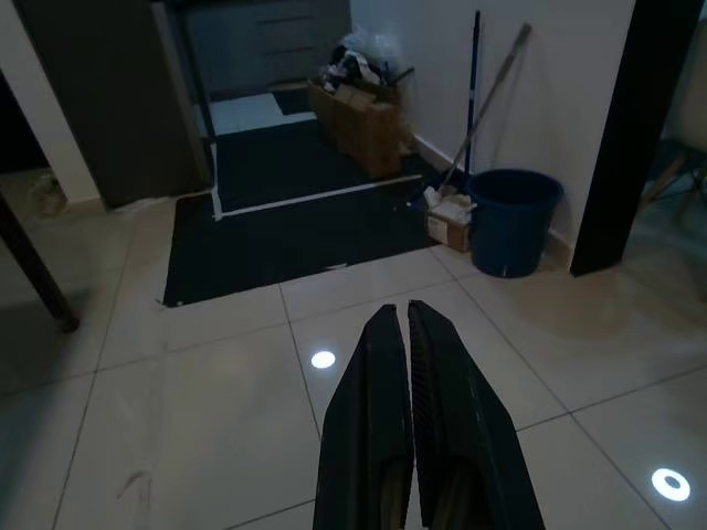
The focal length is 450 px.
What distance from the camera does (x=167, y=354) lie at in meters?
1.287

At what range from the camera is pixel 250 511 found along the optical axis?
2.950 feet

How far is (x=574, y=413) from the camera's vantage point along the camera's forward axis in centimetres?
101.8

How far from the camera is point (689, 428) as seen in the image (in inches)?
38.13

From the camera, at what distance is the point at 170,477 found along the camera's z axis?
0.975 m

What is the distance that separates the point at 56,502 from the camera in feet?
3.138

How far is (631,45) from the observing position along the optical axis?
104.4 centimetres

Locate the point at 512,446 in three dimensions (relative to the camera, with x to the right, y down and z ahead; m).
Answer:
(0.025, 0.030, 0.072)

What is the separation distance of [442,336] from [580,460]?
103.5cm

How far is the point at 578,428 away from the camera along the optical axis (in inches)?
38.86

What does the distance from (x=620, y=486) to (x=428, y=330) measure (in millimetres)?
1041

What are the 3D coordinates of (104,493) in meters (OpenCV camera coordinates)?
(-0.533, 0.501, 0.962)

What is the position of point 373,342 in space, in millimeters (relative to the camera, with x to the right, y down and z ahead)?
(4, 17, 90)

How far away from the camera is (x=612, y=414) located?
3.306 ft
